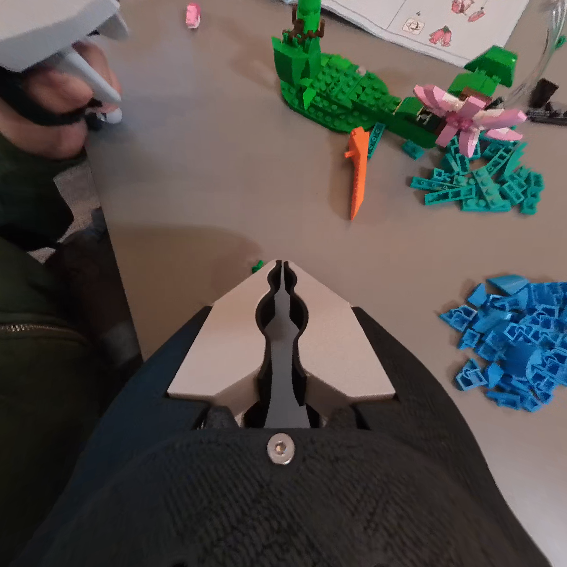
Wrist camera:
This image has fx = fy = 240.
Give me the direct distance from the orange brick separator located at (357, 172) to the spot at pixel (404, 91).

10.0 centimeters

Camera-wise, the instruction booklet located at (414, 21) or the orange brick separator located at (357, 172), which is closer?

the orange brick separator

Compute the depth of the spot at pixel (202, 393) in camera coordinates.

6.5 centimeters

